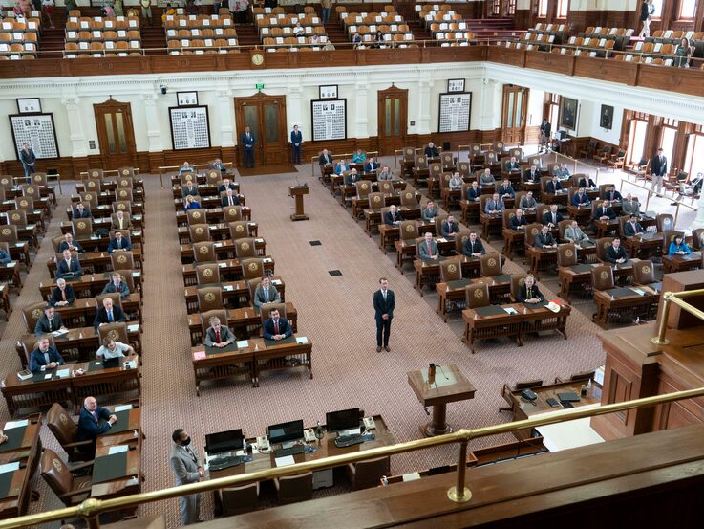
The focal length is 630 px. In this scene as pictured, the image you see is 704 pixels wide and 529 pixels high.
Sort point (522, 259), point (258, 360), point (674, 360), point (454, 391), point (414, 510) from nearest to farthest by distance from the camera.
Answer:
point (414, 510), point (674, 360), point (454, 391), point (258, 360), point (522, 259)

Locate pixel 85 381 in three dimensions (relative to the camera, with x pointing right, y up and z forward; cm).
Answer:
(-386, -169, 917)

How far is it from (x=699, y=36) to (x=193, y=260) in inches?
629

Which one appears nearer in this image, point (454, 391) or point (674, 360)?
point (674, 360)

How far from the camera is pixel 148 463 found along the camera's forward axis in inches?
325

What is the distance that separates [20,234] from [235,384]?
852 centimetres

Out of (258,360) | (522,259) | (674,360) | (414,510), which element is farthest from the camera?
(522,259)

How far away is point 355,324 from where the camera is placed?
11906 millimetres

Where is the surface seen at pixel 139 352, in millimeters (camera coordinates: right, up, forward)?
(-3590, -1487, 10716)

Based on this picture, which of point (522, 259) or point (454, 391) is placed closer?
point (454, 391)

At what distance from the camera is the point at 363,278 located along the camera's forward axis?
14.0 meters

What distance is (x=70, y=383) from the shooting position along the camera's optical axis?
912cm

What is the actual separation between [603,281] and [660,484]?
31.7 feet

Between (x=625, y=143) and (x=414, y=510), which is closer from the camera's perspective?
(x=414, y=510)

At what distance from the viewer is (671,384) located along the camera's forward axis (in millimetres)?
4085

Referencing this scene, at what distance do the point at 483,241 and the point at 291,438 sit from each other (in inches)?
379

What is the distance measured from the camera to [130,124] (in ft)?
75.2

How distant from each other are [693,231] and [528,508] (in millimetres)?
13248

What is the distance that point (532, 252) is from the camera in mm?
13728

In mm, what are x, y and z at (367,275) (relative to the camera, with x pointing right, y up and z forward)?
(343, -236, 14169)

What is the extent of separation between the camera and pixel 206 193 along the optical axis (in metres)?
18.9

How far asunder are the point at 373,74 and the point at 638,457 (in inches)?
902

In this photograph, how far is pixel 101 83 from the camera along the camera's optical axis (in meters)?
22.1
